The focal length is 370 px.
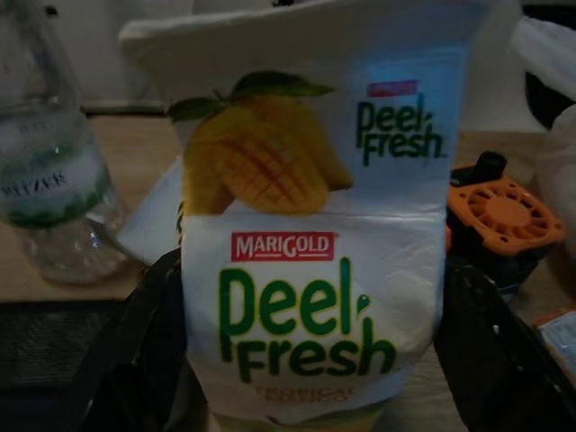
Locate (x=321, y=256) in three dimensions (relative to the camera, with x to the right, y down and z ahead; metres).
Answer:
(0.006, 0.009, 0.079)

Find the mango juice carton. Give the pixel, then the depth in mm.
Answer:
(310, 244), 79 mm

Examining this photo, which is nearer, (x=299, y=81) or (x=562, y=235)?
(x=299, y=81)

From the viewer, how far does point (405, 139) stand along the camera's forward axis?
72mm

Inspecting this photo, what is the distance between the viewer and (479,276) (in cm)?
7.9

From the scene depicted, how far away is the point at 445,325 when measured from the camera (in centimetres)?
8.3

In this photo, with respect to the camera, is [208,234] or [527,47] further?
[527,47]

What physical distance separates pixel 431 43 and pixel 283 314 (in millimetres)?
59

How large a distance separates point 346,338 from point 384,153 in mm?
40

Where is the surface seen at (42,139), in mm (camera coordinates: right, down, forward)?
(-145, -44, 212)

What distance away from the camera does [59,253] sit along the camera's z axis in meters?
0.257

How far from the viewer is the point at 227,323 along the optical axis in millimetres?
79

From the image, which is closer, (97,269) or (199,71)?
(199,71)

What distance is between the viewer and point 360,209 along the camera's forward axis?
7.9cm

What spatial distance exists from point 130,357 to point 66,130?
209 mm

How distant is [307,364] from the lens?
81 mm

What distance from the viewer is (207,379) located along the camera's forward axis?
0.089m

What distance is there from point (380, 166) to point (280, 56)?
0.029 m
